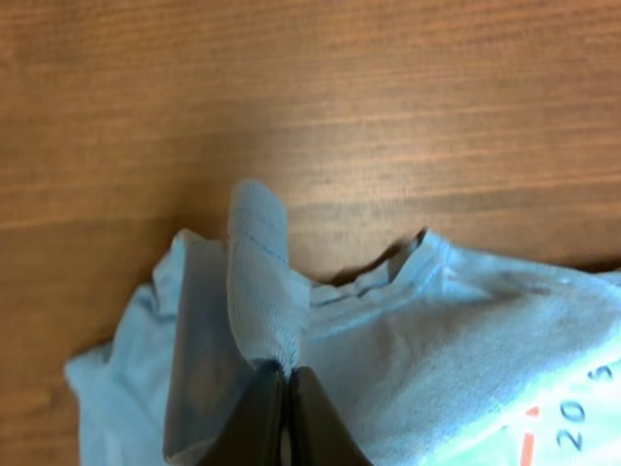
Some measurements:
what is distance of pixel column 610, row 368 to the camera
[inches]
around 8.7 in

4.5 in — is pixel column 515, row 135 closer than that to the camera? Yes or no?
no

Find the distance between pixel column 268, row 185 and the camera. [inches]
around 8.9 in

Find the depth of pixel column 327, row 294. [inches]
around 8.9 in

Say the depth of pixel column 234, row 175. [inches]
around 8.8 in

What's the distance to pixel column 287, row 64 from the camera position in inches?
around 8.8 in

